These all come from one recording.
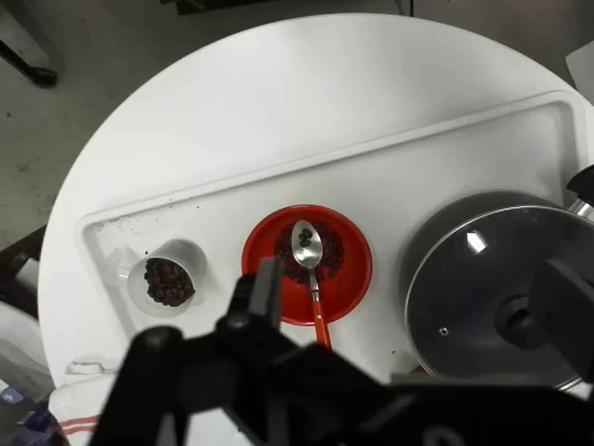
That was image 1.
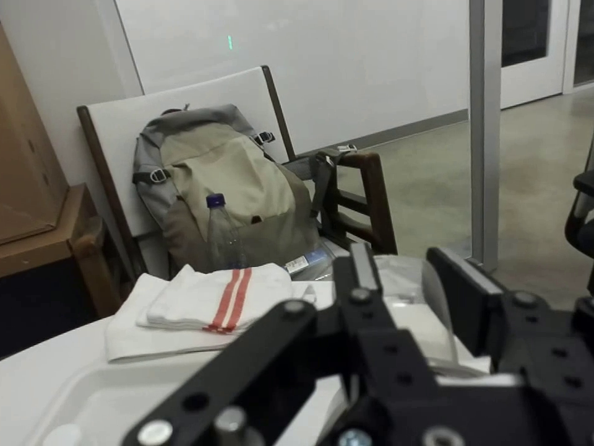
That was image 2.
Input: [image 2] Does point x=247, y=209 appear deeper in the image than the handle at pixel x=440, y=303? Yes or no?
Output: Yes.
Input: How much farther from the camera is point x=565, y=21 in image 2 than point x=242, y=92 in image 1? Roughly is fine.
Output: 2973 mm.
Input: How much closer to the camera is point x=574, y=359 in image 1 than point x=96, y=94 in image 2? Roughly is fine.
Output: 980 mm.
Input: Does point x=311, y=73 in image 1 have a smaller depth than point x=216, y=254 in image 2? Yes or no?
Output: Yes.
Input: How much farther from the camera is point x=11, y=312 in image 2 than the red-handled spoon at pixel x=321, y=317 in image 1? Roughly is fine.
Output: 284 mm.
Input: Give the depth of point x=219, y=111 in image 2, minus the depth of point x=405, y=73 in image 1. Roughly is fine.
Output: 511 mm.
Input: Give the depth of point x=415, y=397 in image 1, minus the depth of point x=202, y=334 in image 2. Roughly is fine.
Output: -411 mm.
